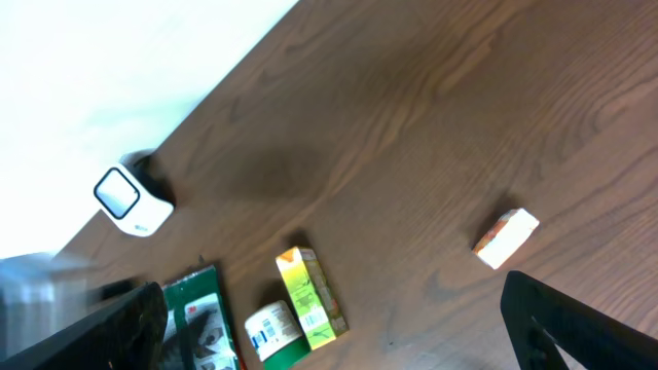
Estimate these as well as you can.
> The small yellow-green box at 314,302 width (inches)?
2.1 in or so.
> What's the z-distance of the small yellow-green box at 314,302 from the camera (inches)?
Its depth is about 17.4 in.
